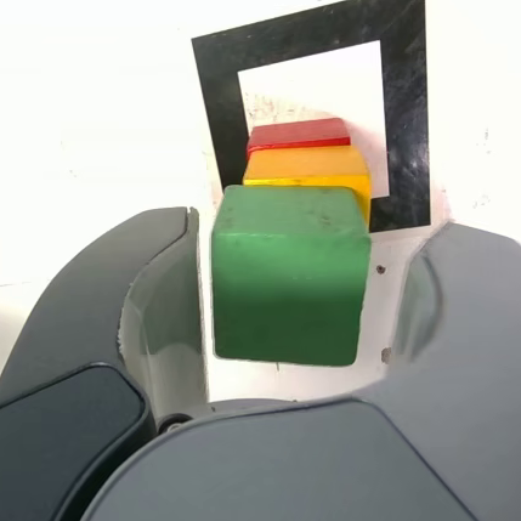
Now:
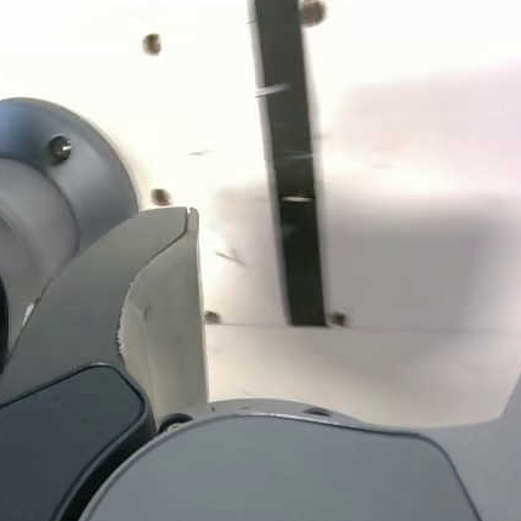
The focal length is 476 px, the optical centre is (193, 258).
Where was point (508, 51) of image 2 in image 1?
out of view
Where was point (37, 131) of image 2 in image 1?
out of view
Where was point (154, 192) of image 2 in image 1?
out of view
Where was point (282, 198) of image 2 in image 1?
out of view
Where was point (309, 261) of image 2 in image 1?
out of view
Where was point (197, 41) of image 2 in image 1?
out of view
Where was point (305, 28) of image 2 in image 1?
out of view
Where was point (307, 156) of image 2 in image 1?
out of view
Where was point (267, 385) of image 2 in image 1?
out of view
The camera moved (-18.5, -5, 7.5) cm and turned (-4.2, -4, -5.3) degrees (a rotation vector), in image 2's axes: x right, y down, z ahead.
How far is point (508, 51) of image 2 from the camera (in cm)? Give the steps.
Same point in image 1: out of view, so can't triangulate
Depth ≈ 16.0 cm
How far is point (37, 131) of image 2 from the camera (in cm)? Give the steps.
Same point in image 1: out of view, so can't triangulate
Depth ≈ 20.9 cm
